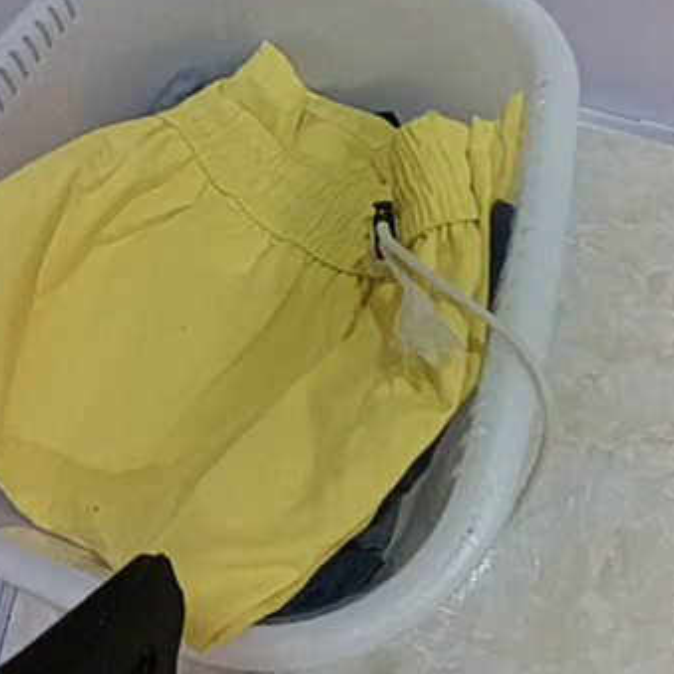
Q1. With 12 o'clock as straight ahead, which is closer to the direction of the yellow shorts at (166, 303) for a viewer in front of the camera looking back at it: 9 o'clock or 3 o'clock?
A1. 3 o'clock.

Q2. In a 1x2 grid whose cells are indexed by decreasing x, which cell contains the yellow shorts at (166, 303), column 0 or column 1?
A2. Column 1.

